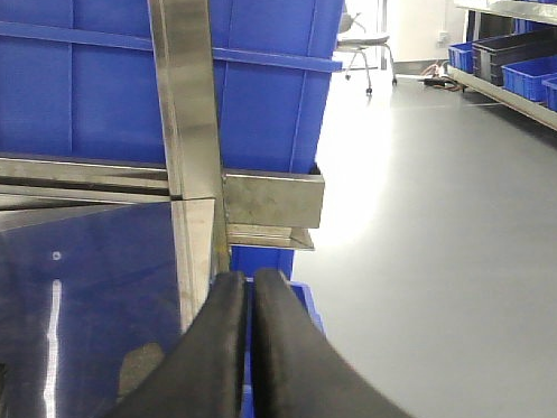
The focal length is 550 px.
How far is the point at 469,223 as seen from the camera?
7.949ft

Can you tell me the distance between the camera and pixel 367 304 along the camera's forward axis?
1.852 metres

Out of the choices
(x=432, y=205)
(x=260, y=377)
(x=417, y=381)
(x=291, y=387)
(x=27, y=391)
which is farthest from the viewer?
(x=432, y=205)

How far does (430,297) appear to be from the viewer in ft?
6.404

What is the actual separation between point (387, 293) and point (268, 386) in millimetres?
1886

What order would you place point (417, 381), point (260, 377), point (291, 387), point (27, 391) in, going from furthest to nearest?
point (417, 381), point (27, 391), point (260, 377), point (291, 387)

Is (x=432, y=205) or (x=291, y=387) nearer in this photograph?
(x=291, y=387)

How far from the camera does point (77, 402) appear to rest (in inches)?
13.65

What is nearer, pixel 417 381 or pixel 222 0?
pixel 222 0

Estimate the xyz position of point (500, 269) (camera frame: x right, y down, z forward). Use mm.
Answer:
(813, 220, 2110)

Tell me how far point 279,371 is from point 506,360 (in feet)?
5.780

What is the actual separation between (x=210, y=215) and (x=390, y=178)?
234.4cm

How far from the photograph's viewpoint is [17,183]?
2.179 ft

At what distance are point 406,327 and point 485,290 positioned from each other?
0.398 m

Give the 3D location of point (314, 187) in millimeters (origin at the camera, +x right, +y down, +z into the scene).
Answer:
(47, -28, 734)

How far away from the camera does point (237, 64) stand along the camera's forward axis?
692mm

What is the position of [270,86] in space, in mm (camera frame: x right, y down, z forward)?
(-10, -161, 716)

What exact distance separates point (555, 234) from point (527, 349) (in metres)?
0.754

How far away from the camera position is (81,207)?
0.635 meters

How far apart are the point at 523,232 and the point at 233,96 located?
6.432 feet

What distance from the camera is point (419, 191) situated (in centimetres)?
273.3

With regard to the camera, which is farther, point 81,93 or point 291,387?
point 81,93

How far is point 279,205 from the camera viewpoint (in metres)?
0.740
